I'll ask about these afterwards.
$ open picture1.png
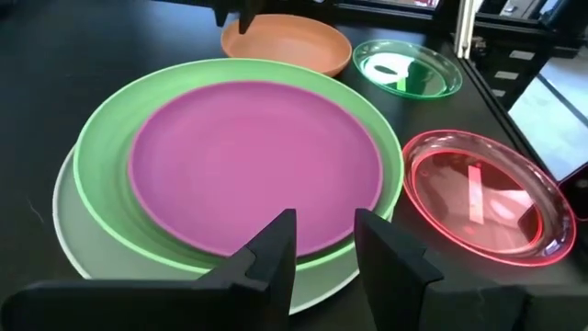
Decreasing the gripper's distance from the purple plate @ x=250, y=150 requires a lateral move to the left.
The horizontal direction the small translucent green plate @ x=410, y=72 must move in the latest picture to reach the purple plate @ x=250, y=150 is left.
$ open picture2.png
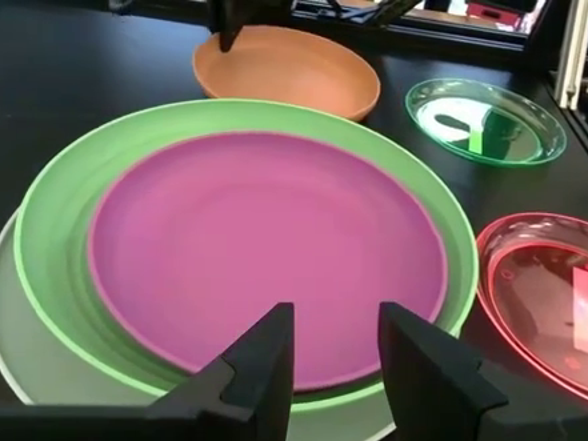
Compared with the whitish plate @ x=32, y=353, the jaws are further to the right in the image.
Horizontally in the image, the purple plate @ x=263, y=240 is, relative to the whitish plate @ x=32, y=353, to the right.
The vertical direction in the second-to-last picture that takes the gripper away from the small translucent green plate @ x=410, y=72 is down.
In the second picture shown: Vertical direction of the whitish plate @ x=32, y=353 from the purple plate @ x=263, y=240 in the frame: down
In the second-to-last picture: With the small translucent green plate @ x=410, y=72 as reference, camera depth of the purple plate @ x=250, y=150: closer.
